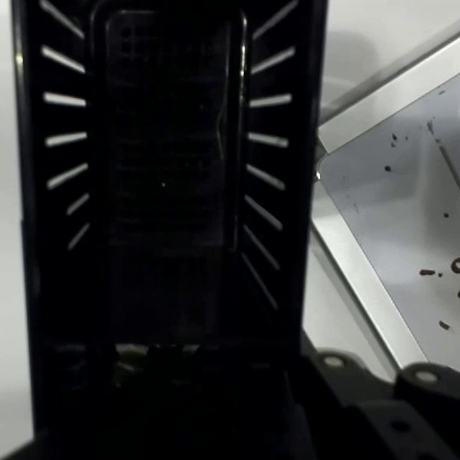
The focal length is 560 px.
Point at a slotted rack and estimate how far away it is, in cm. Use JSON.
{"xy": [168, 85], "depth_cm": 19.9}
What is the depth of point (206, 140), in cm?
20.3
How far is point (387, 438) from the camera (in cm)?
9.4
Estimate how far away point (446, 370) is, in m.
0.12
